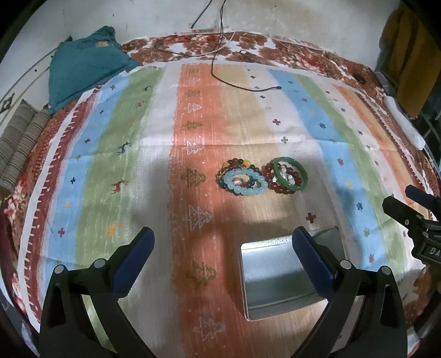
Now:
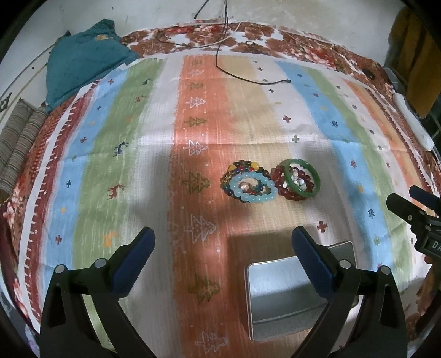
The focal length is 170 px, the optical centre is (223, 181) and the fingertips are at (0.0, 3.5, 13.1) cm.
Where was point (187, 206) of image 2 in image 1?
[185, 198]
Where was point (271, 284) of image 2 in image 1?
[265, 269]
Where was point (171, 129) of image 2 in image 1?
[170, 131]
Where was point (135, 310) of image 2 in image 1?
[135, 298]
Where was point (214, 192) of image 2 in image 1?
[210, 186]
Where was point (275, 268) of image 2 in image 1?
[268, 254]
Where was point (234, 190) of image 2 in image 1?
[227, 183]
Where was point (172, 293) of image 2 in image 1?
[171, 279]
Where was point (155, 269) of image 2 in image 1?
[155, 256]
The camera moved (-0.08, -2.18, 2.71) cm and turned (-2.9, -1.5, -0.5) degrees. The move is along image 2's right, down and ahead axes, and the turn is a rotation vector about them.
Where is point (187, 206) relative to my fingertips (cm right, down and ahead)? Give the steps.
Same point in image 1: (185, 198)
Lens distortion: small
Without the rotation = (185, 198) rotated by (2.9, 1.5, 0.5) degrees = (190, 189)
Shift in y = 189 - 206 = -17 px
Pixels from centre = 189 - 181 = 8 px
Depth = (focal length × move down - pixels from centre × move ahead) / shift = (170 × (-2.18) - 8 × 2.71) / (-17) = (-370.6 - 21.68) / (-17) = -392.28 / (-17) = 23.1 cm
Right of the camera ≈ -5.1 cm
Down from the camera ≈ 3.5 cm
Offset = (right, down, depth) - fingertips = (-5.1, 3.5, 23.1) - (0.0, 3.5, 13.1) = (-5.1, 0.0, 10.0) cm
If I closed now, would that point be between the fingertips? no
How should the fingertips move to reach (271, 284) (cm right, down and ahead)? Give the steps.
Same point in image 1: (265, 269)
Lens distortion: too large to triangulate
Depth by eye ≈ 19.0 cm
Right of the camera ≈ 6.4 cm
Down from the camera ≈ 13.7 cm
Offset = (right, down, depth) - fingertips = (6.4, 13.7, 19.0) - (0.0, 3.5, 13.1) = (6.4, 10.2, 5.9) cm
If I closed now, would that point be between the fingertips? no
